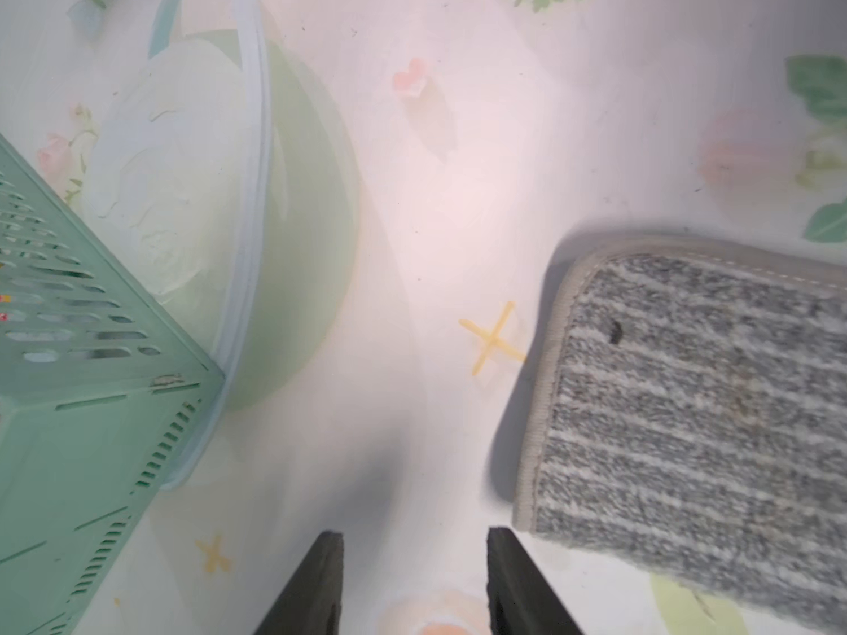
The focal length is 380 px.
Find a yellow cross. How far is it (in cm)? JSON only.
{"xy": [492, 342], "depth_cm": 16.0}
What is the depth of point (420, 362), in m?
0.169
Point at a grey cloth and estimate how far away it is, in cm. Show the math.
Location: (748, 436)
Endpoints: (733, 598), (803, 261)
Span in pixels = √((803 - 733)² + (598 - 261)²) = 344 px
True span ≈ 11.2 cm
Distance from the camera = focal length · true span / span in pixels = 380 · 11.2 / 344 = 12.4 cm
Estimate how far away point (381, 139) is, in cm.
17.5
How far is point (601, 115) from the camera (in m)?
0.149
